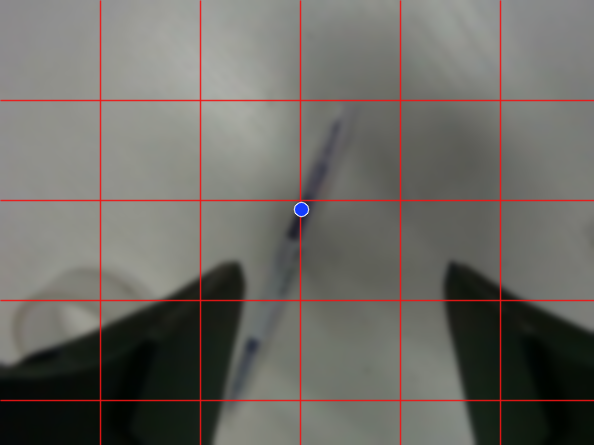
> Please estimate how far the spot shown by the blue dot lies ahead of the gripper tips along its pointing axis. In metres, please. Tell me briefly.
Close to 0.030 metres.
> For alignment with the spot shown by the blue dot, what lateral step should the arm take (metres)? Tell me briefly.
Close to 0.015 metres to the left.
